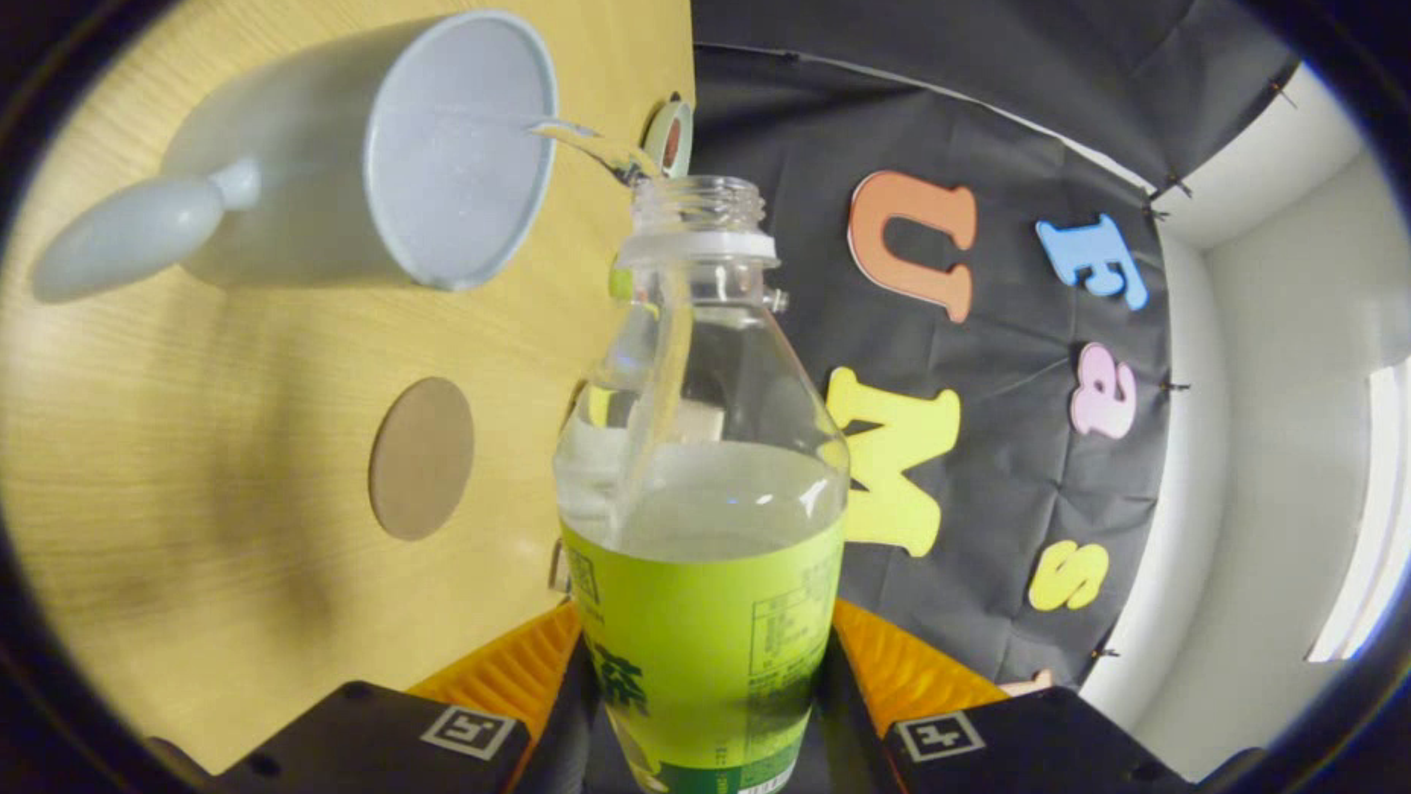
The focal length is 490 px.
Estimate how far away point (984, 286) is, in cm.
87.6
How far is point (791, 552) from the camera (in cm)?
8.5
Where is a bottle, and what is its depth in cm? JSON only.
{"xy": [698, 457], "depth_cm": 8.7}
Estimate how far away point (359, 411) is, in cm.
21.6
